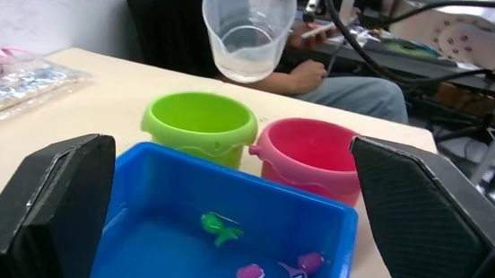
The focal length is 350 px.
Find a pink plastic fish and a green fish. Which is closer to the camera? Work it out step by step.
Pink plastic fish: at (249, 276), depth ≈ 28.0 cm
Green fish: at (212, 222), depth ≈ 31.7 cm
Compare the depths: 28.0 < 31.7
Closer: pink plastic fish
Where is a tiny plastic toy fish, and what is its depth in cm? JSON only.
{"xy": [309, 263], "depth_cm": 28.2}
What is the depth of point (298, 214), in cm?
28.1
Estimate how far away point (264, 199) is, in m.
0.290
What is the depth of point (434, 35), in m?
0.327
